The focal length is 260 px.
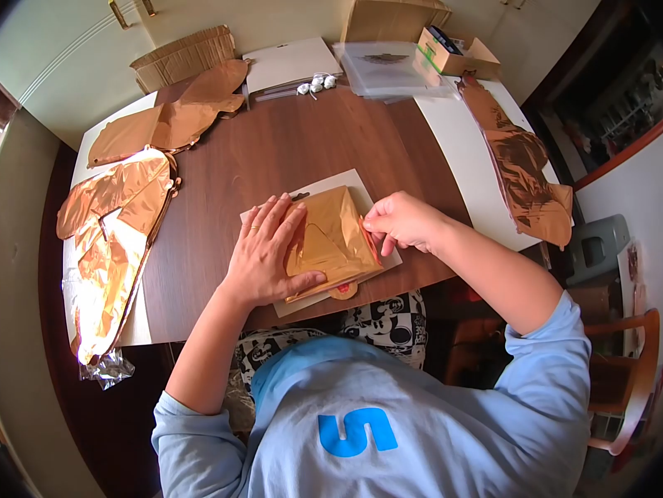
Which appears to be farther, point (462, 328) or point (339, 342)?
point (462, 328)

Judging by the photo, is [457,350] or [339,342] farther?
[457,350]

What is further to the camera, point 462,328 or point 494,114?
point 462,328

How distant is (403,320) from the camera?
0.48 metres

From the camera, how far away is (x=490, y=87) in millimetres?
473

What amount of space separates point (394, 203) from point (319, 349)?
0.32 m

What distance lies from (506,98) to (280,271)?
0.69 m

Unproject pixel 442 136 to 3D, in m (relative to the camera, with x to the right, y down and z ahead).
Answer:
(0.210, -0.210, 0.414)

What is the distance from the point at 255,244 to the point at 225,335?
0.12 metres

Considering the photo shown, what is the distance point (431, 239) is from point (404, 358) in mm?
298

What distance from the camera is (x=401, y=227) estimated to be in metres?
0.29

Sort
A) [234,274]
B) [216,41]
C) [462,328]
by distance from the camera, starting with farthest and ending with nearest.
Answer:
[462,328] > [216,41] > [234,274]

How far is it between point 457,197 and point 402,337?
285 mm

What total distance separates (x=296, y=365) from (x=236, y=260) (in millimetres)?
249

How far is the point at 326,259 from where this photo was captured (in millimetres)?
344

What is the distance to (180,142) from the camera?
15.17 inches

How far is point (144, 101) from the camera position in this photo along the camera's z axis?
0.42m

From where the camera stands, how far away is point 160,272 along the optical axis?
33.9 centimetres

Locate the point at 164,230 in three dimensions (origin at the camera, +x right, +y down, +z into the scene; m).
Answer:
(-0.275, -0.028, 0.355)

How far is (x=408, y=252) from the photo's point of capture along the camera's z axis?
0.37 metres

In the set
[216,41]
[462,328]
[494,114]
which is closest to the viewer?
[216,41]

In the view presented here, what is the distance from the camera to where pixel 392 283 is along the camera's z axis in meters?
0.36

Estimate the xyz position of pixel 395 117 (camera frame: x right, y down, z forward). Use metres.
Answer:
(0.120, -0.243, 0.419)
